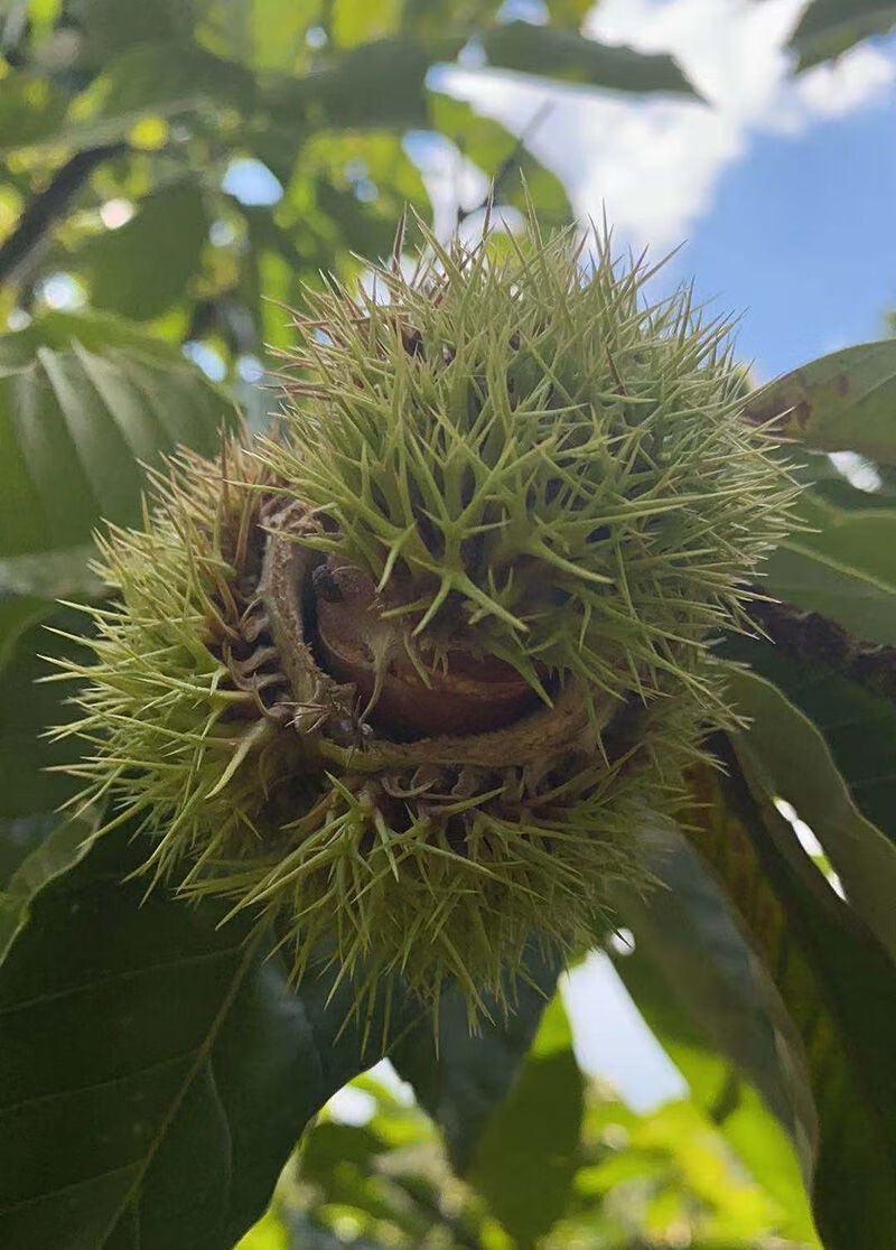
the drooping leaf at [709, 983] observed depth	229 millimeters
measured depth of the spiny green husk	161 millimeters
pixel [58, 482] depth	208 millimeters
pixel [660, 352] depth	169 millimeters
camera range to pixel [169, 706]	169 millimeters
depth at pixel [376, 389]	162 millimeters
